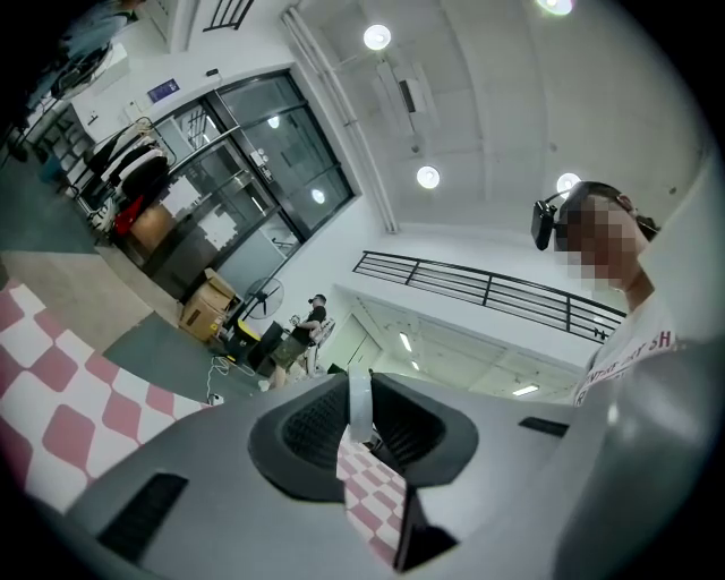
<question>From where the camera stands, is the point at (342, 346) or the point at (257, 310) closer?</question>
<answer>the point at (257, 310)</answer>
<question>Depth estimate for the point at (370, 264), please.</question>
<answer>approx. 428 cm</answer>
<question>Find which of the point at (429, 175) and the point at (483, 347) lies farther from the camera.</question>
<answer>the point at (429, 175)</answer>
